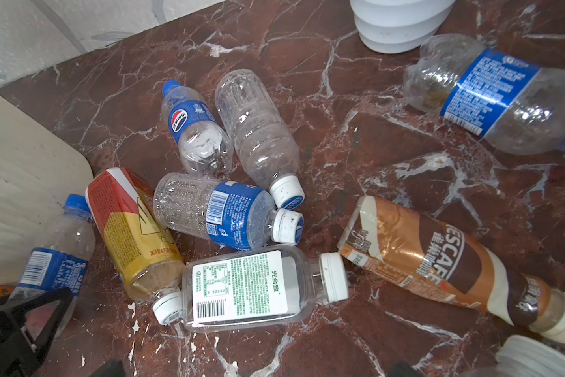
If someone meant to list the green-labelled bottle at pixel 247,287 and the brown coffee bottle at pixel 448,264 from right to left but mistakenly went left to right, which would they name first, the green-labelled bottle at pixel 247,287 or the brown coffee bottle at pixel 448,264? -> the green-labelled bottle
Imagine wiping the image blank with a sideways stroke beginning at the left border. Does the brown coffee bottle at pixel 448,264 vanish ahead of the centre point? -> no
